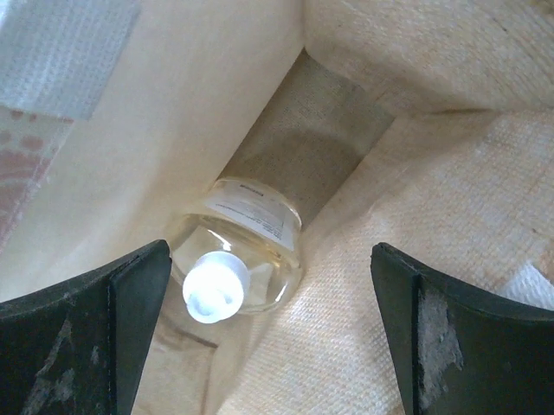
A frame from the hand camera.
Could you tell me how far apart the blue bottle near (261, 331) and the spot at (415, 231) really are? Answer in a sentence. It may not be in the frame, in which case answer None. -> None
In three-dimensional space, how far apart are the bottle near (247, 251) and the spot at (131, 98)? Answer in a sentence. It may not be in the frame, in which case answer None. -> It comes to 100 mm.
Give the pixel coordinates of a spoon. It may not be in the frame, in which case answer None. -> None
